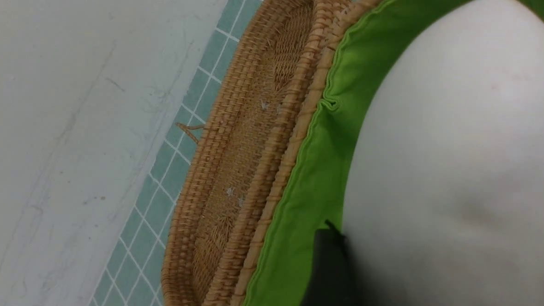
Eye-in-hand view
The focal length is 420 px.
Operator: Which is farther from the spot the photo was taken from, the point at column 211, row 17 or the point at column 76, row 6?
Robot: The point at column 211, row 17.
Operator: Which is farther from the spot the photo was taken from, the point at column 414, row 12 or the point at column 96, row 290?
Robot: The point at column 96, row 290.
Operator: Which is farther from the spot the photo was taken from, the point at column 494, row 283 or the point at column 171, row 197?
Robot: The point at column 171, row 197.
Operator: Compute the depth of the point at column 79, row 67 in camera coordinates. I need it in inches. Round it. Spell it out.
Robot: Sixteen inches.
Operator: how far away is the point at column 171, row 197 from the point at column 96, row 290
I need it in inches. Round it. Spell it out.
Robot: Seven inches.
